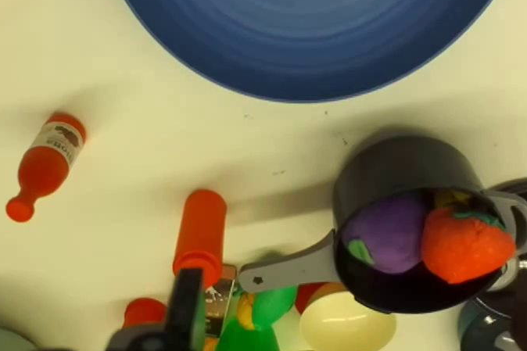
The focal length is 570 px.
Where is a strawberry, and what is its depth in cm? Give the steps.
Pixel: (464, 245)
Edges: (422, 236), (504, 264)
Apparent span = √((504 − 422)² + (264 − 236)²) = 87 px
Real span ≈ 5.3 cm
Distance = focal length × real span ÷ apparent span = 570 × 5.3 ÷ 87 = 34.7 cm
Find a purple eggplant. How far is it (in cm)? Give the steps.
Pixel: (390, 232)
Edges: (344, 225), (421, 236)
Apparent span = √((421 − 344)² + (236 − 225)²) = 78 px
Real span ≈ 5.2 cm
Distance = focal length × real span ÷ apparent span = 570 × 5.2 ÷ 78 = 38.0 cm
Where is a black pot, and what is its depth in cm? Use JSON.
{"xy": [407, 159], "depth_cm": 38.6}
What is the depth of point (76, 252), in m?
0.516
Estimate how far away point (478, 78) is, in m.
0.405
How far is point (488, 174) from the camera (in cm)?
44.6
